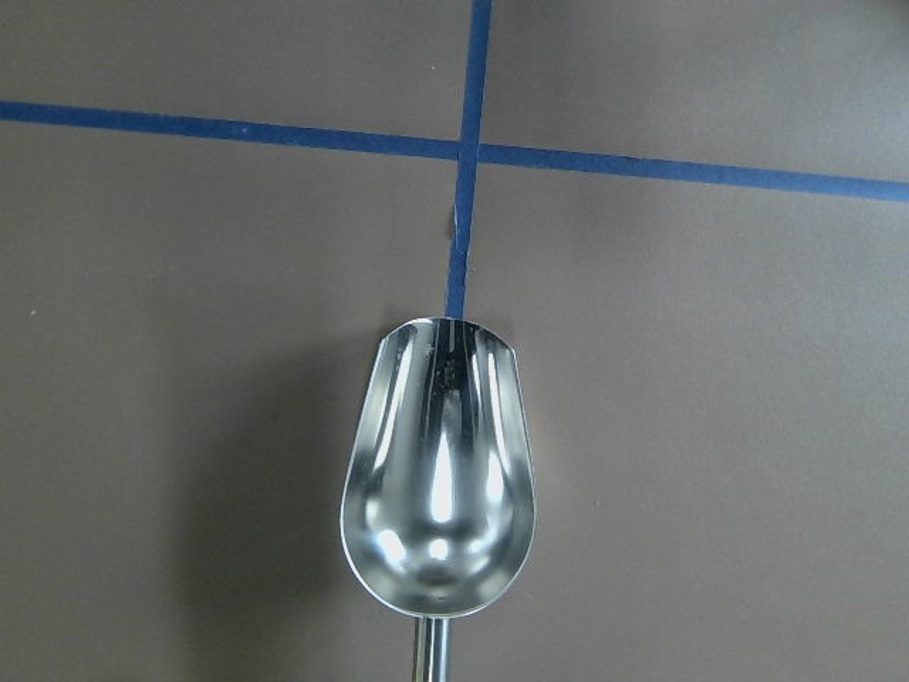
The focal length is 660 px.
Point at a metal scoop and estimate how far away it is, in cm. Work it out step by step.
Position in the image: (436, 505)
Opposite edges: (417, 616), (476, 325)
Size in pixels = √((476 − 417)² + (616 − 325)²) = 297 px
Physical size ≈ 14.9 cm
Distance = focal length × physical size ÷ size in pixels = 660 × 14.9 ÷ 297 = 33.1 cm
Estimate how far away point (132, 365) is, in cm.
35.4
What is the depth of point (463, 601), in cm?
32.7
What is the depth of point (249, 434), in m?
0.359
